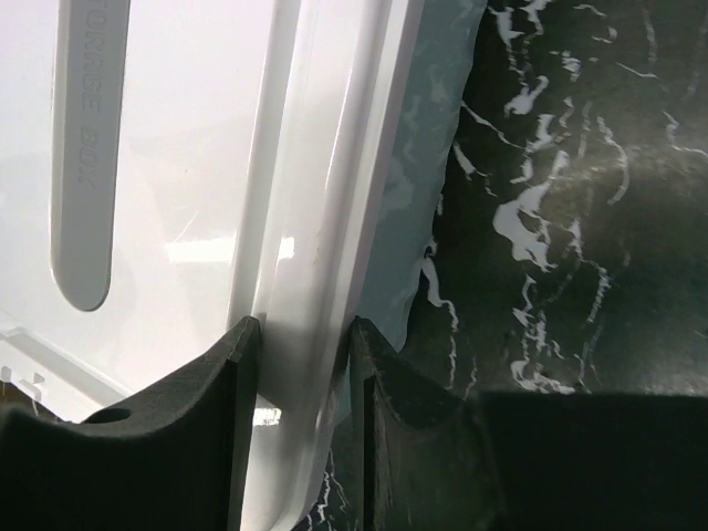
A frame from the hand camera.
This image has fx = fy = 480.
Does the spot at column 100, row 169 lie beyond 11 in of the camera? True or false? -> false
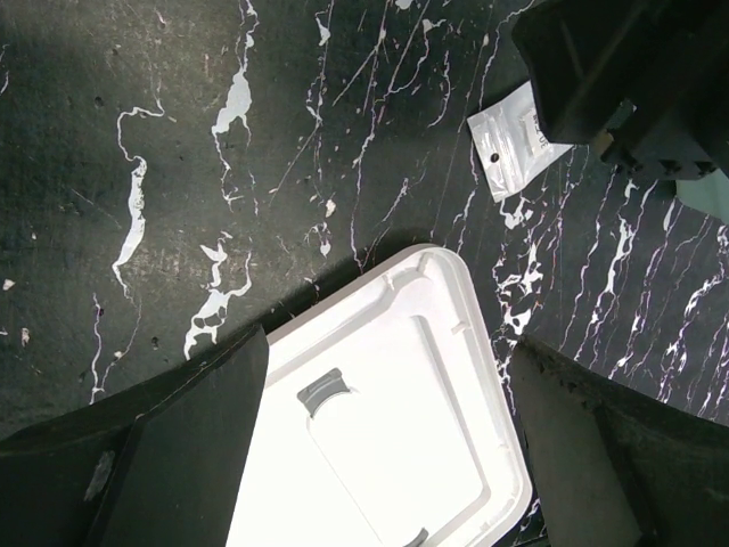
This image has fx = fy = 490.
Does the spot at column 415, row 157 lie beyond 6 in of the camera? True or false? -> true
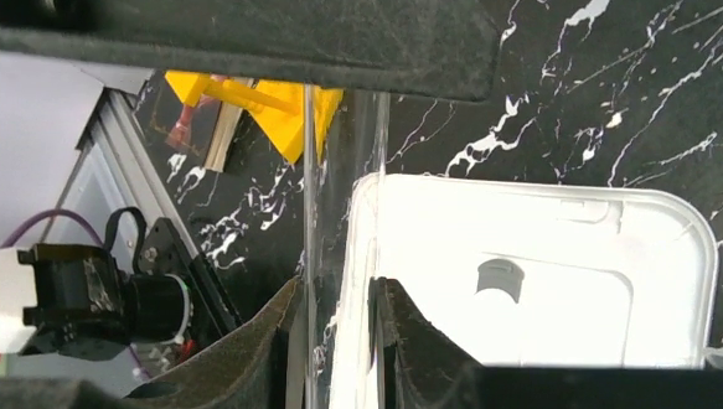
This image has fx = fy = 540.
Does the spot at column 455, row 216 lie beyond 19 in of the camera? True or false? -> false
